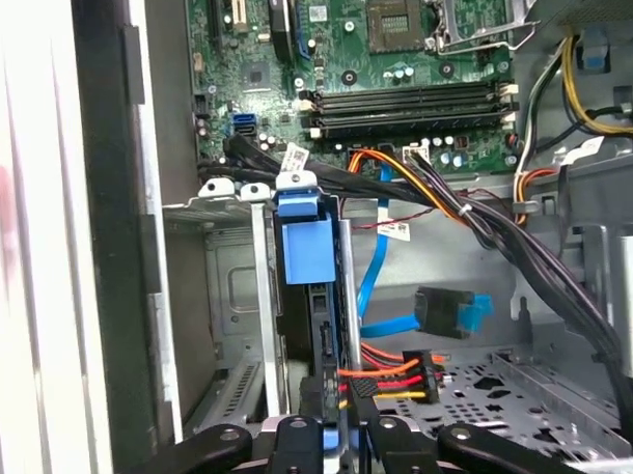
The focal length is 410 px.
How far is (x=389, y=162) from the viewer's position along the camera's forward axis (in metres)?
0.272

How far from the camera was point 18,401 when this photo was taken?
33.2 centimetres

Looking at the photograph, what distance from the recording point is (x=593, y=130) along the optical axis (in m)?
0.286

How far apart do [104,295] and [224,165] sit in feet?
0.446

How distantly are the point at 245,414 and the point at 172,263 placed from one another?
0.307 feet

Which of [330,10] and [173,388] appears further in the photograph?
[330,10]

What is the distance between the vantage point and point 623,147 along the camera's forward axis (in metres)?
0.295

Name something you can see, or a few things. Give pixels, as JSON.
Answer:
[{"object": "blue wire", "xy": [446, 312]}]

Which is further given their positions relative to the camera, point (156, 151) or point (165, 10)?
point (165, 10)

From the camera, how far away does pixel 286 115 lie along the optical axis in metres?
0.311

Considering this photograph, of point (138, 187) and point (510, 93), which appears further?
point (510, 93)

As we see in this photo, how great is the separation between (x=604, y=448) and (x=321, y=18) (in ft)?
1.052

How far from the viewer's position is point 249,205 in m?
0.183

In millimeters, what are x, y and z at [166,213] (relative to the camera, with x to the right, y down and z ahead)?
(-69, -11, 188)

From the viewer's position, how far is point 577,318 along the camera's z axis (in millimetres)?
208

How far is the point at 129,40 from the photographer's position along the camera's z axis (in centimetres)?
16.2

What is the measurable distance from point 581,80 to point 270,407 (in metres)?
0.336

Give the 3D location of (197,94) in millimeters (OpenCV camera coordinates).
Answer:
(-88, -105, 303)
